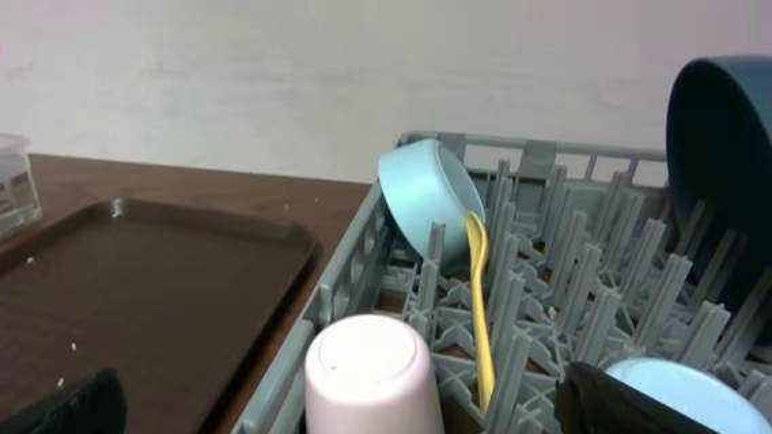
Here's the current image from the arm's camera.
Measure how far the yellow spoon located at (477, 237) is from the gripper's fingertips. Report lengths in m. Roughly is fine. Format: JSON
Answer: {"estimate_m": 0.28}
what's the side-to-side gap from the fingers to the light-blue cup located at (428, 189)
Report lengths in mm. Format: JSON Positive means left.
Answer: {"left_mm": -75}
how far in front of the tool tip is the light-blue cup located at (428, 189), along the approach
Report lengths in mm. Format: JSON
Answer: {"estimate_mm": 267}
